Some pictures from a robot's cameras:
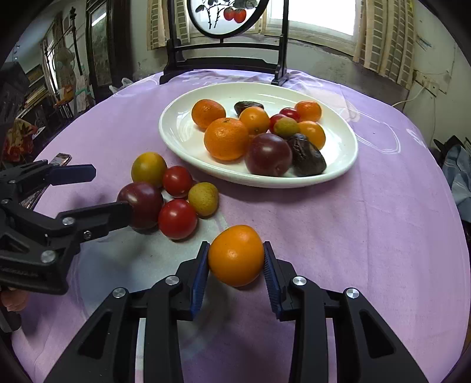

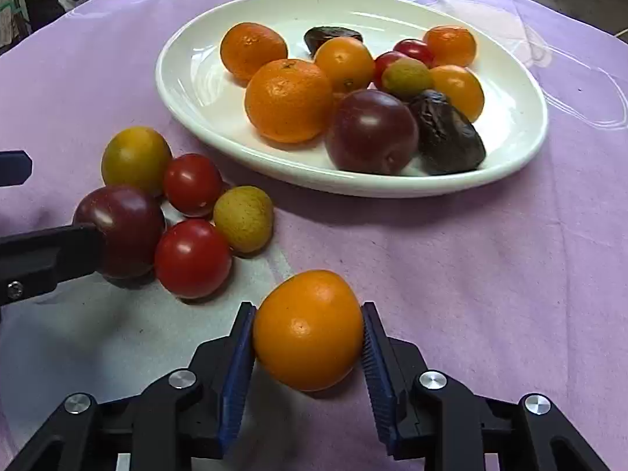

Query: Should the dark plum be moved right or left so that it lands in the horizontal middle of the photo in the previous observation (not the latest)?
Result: Right.
